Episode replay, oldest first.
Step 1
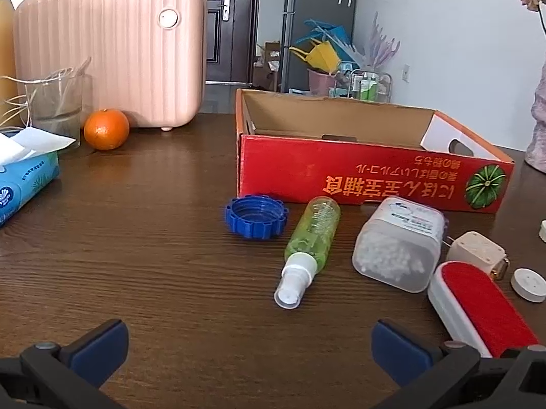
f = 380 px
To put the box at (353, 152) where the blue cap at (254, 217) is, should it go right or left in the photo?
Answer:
left
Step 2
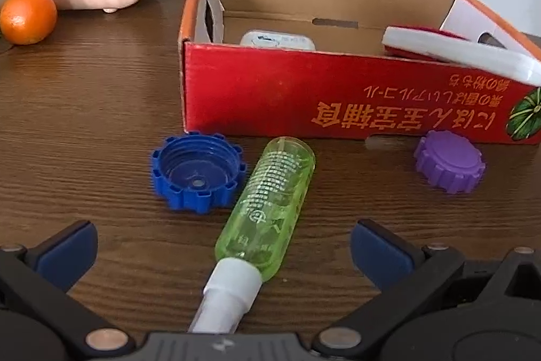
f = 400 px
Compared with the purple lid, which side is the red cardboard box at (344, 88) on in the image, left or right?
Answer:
left
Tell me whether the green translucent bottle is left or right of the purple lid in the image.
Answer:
left
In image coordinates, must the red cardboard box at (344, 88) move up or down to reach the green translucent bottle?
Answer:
down
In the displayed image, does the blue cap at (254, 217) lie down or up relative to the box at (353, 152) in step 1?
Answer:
down
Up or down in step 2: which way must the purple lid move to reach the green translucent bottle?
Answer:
down
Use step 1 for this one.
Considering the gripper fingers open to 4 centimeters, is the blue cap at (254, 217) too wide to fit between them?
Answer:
yep
